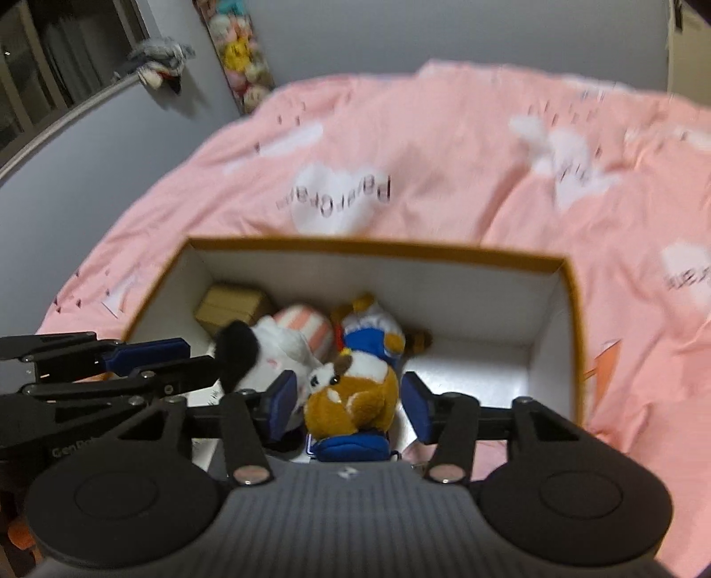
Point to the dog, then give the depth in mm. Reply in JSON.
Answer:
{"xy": [356, 400], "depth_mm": 186}

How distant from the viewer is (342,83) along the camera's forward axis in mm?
768

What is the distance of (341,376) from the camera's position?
204 millimetres

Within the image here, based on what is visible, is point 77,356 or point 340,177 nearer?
point 77,356

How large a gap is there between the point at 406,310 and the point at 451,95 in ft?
1.10

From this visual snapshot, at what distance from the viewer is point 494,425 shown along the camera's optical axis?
0.08 m

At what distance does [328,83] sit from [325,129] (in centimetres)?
44.3

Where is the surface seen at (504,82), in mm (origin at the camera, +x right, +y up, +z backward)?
(337, 470, -553)

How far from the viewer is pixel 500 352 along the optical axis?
0.830 ft

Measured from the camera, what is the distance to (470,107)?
36.8 centimetres

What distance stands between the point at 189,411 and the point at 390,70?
1.95 meters

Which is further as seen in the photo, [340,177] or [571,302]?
[340,177]

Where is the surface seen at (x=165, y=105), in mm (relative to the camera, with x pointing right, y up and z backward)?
(-953, 1004, -1317)

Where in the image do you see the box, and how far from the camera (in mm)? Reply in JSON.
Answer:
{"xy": [556, 329], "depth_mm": 182}

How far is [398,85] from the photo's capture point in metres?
0.44

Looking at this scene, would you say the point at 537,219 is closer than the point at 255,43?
Yes

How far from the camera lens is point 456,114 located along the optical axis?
1.187 feet

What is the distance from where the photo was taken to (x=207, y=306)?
281 mm

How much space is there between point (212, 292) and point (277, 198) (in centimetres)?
18.3
